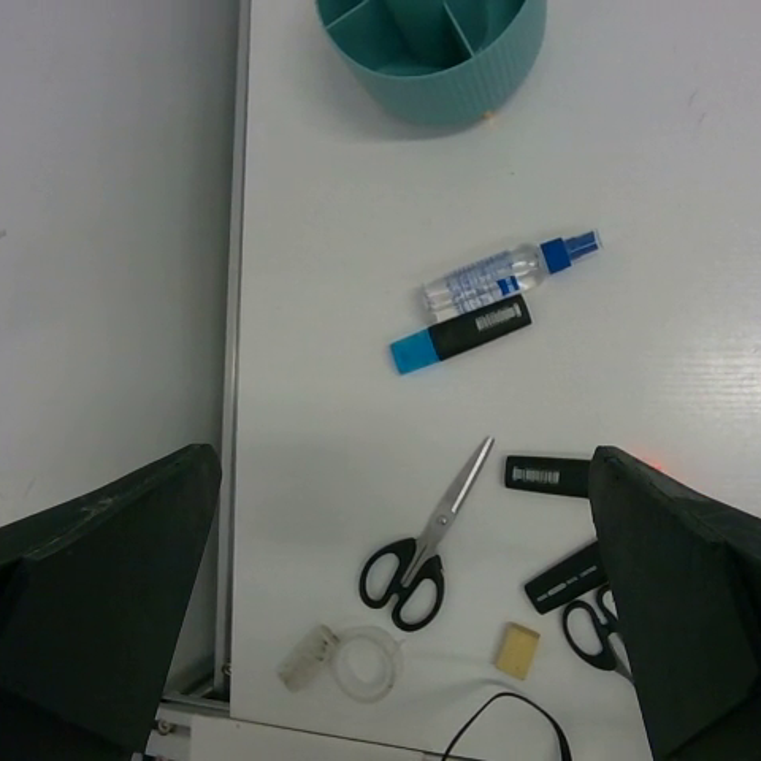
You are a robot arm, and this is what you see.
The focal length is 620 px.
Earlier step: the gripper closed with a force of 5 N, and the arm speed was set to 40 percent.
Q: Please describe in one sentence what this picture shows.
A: A gripper's two dark fingers are seen above a white tabletop holding scissors, markers, a small clear spray bottle, a tan block, a roll of tape and a teal divided container.
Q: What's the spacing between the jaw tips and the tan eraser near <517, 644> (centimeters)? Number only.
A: 33.7
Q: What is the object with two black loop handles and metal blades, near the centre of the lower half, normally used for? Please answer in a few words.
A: Cutting paper or similar materials
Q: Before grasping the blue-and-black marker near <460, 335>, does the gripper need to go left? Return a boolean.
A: false
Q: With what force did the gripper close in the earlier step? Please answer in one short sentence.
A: The gripper closed with a force of 5 N.
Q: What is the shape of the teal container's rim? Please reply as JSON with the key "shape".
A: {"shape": "round"}
